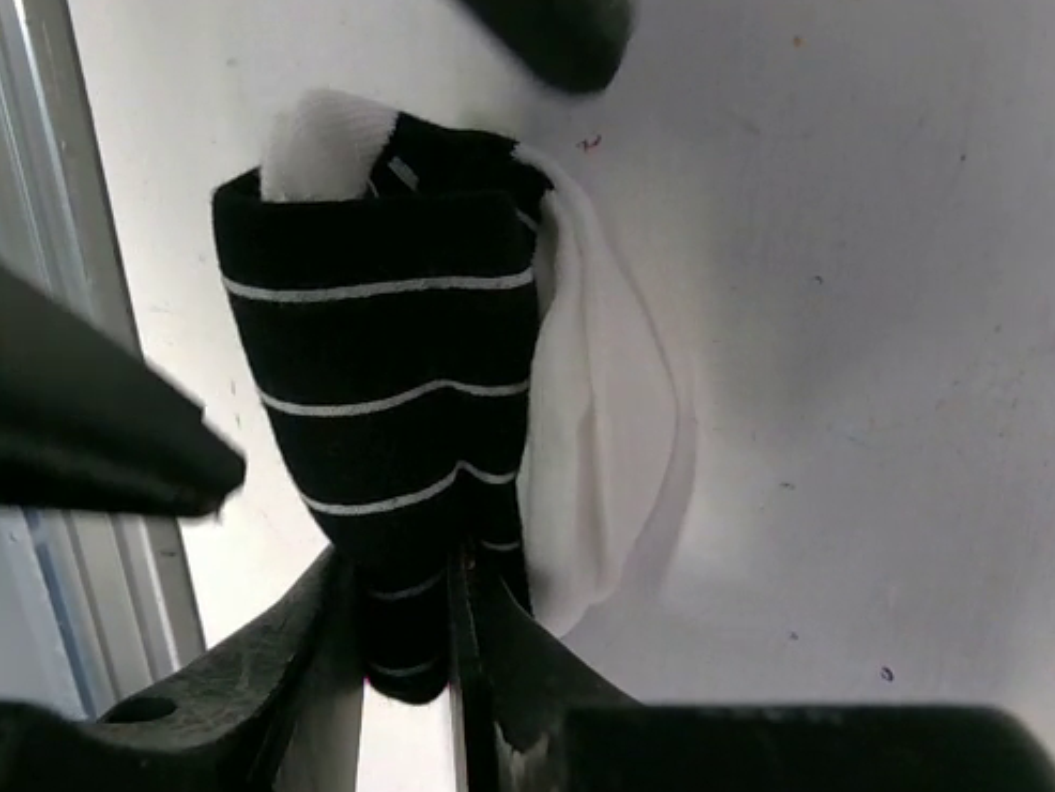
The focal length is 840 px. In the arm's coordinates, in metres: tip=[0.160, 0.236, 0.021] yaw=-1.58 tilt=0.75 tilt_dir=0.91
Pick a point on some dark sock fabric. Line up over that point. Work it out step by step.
Dark sock fabric: at (386, 309)
Spot straight below the gripper: (460, 513)
Error right in the image ≈ 0.013 m (measured in the arm's xy plane; from this camera angle, the point appears left of the landing spot)
Error up in the image ≈ 0.050 m
Image right, in the arm's axes = (cos(yaw), sin(yaw)) = (cos(-1.58), sin(-1.58)) = (-0.009, -1.000)
Image up, in the arm's axes = (-sin(yaw), cos(yaw)) = (1.000, -0.009)
Move = error right × image right + error up × image up = 0.013 × (-0.009, -1.000) + 0.050 × (1.000, -0.009) = (0.050, -0.013) m
Target = tip + move = (0.160, 0.236) + (0.050, -0.013) = (0.210, 0.223) m
Length of the move = √(0.050² + (-0.013)²) = 0.052 m
Lined up already (within 0.02 m)? 0.052 ≥ 0.02, so no
